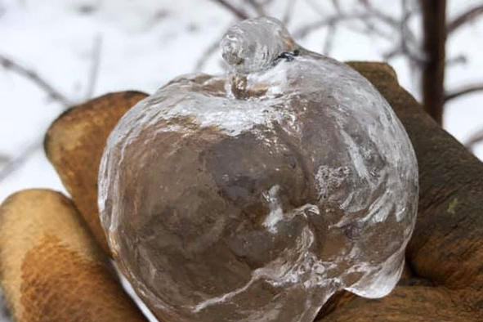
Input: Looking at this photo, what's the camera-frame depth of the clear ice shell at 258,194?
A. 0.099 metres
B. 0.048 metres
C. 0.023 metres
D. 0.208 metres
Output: D.
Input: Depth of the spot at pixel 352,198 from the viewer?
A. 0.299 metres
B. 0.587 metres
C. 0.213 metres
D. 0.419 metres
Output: C.
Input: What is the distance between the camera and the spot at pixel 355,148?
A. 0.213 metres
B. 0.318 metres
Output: A.
